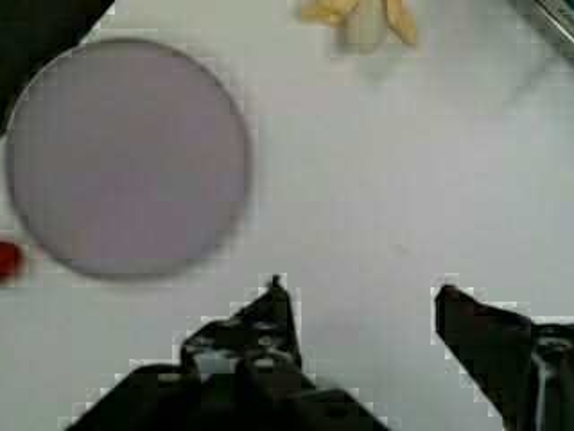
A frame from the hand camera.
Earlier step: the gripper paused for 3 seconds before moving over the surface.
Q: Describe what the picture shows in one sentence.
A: A black gripper is over a pale surface with a round, greyish-lilac plate, a small red object at the left edge, some yellowish pieces at the top and part of another object in the top right corner.
Q: What distance is the spot at 139,395 from the camera at (mm)?
A: Roughly 97 millimetres.
Q: Range to the lilac plate at 130,157 (mm)?
A: Roughly 469 millimetres.
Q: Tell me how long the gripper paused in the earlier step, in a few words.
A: 3 seconds
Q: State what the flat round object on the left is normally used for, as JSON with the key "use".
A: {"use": "serving or holding food"}
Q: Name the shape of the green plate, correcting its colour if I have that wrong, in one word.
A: Lilac
